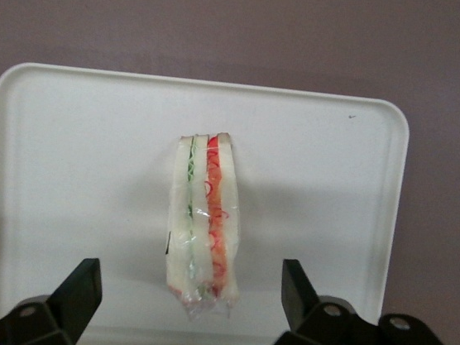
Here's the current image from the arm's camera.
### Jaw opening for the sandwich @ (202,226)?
0.055 m.

